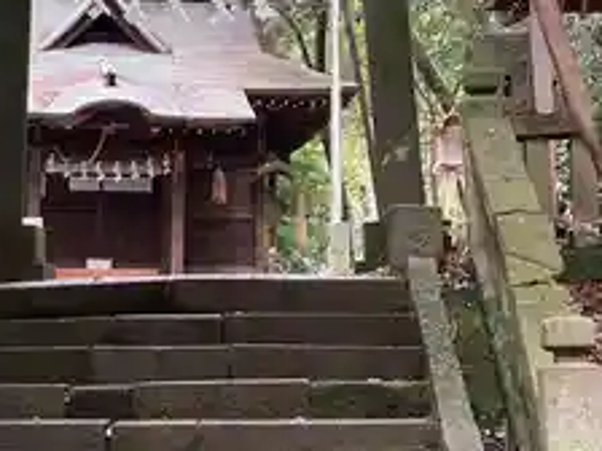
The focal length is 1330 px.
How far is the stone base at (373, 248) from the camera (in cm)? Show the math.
Opposite edges: (374, 220), (374, 271)
Physical span ≈ 34.0 cm
Span in the image = 271 − 220 = 51 px
Distance = focal length × physical span ÷ span in the image = 1330 × 34.0 ÷ 51 = 886.7 cm
